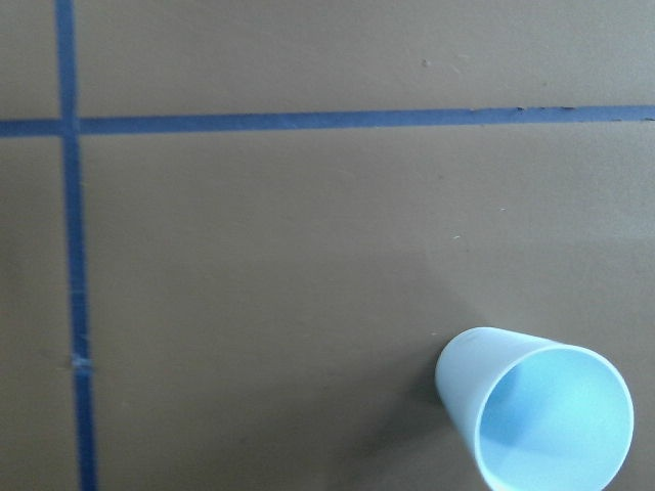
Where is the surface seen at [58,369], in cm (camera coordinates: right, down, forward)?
(-15.4, 7.0, 27.2)

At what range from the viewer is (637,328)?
31.1 cm

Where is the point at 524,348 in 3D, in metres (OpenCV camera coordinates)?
(0.094, 0.048, 0.227)

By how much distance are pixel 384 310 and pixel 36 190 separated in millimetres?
213

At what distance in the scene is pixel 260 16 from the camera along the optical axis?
0.280 m

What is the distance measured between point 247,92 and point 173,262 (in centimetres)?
10.9

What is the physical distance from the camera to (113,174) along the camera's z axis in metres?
0.273

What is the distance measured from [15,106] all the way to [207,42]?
0.370 feet

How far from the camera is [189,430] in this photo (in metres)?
0.282

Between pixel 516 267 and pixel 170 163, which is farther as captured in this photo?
pixel 516 267

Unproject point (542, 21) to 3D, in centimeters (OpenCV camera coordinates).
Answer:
(13.5, -14.2, 29.9)

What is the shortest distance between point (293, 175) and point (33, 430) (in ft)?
0.688

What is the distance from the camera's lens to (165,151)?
27.6 centimetres

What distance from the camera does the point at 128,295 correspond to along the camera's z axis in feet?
0.905

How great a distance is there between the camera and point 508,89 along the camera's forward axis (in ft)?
0.975

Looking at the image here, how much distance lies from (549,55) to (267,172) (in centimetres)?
19.2

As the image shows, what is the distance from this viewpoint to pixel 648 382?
1.028 feet

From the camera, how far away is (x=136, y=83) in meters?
0.273

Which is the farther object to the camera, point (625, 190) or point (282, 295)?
point (625, 190)

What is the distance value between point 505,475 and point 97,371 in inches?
9.23
